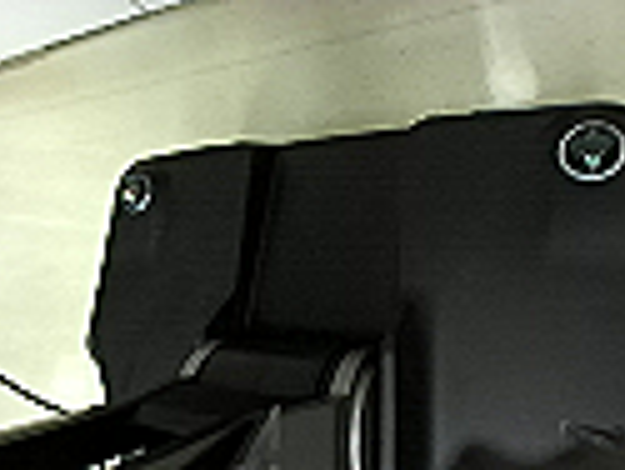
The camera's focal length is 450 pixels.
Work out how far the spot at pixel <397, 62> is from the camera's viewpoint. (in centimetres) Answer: Its depth is about 78.4 cm.
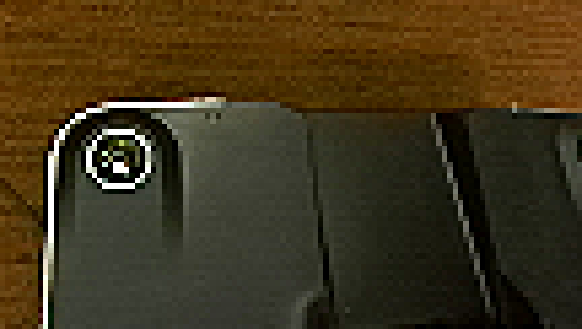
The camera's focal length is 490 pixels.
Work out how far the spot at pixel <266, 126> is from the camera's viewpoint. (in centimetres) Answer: Its depth is about 49.0 cm.
